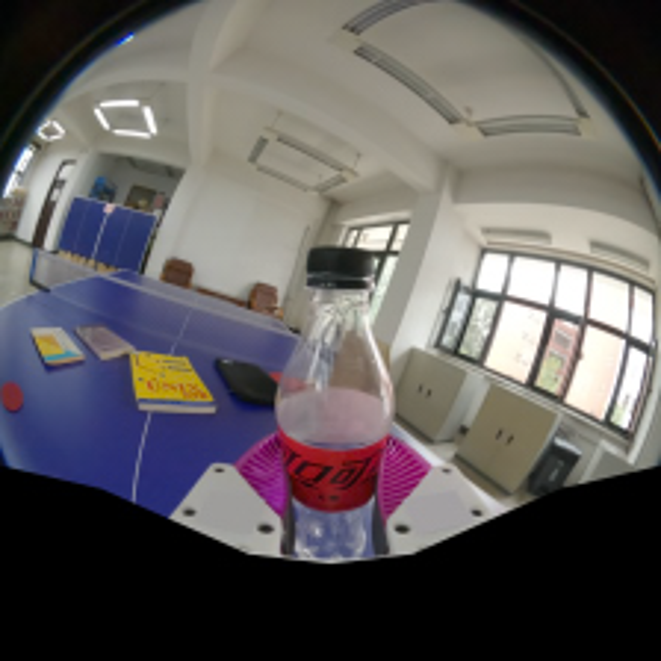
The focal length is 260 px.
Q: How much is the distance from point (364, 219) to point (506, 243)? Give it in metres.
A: 2.97
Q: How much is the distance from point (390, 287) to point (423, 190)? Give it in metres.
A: 1.52
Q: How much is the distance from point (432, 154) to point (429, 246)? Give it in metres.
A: 1.42
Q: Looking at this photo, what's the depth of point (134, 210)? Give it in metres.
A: 3.94
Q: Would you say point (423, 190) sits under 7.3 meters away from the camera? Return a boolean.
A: true
